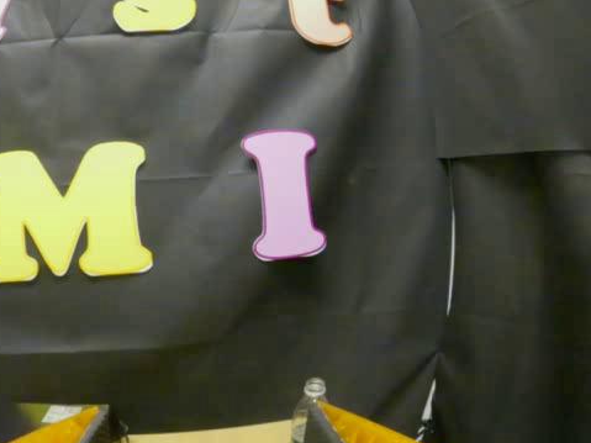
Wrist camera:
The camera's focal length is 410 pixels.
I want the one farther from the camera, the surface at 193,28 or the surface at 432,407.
the surface at 432,407

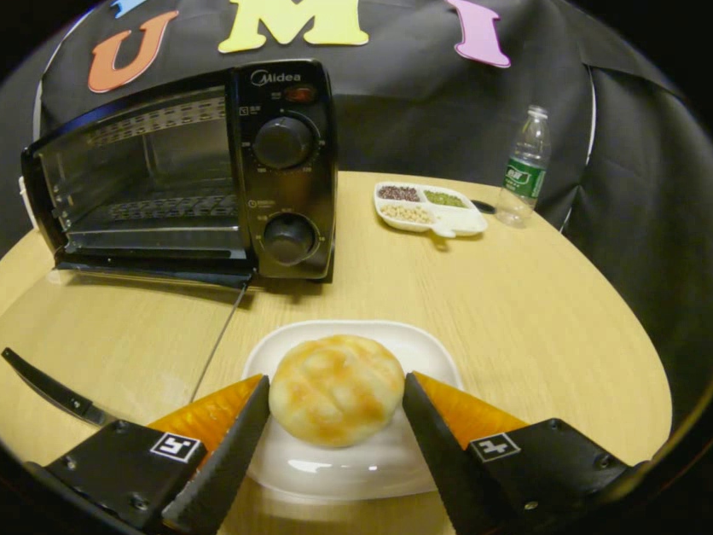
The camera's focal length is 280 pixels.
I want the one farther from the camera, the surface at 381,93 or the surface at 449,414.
the surface at 381,93

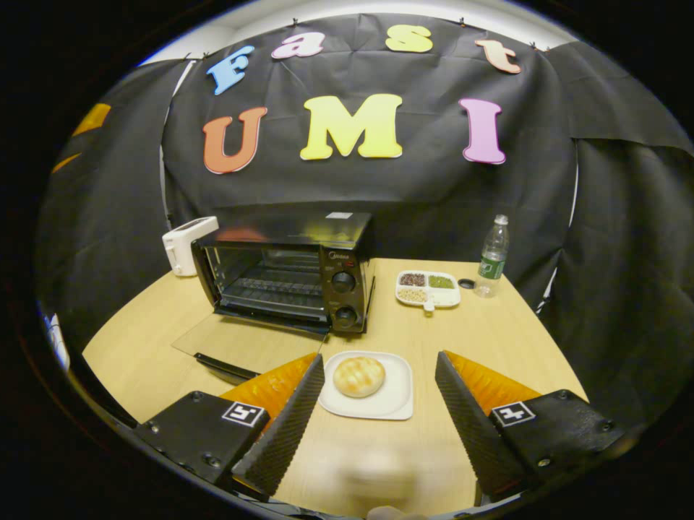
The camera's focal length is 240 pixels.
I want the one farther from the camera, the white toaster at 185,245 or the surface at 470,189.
the surface at 470,189

